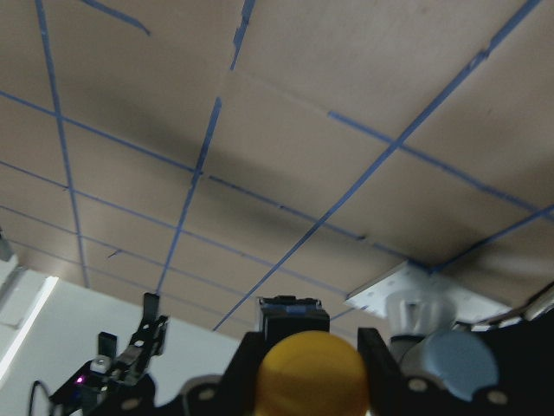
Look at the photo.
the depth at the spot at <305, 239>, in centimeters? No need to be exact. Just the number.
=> 81
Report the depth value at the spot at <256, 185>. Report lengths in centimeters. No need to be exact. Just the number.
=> 70
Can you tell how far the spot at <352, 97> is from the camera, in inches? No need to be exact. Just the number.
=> 20
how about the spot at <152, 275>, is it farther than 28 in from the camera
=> Yes.
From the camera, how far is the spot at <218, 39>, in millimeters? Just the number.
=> 470
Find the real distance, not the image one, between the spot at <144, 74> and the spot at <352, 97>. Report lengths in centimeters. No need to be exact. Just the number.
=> 28
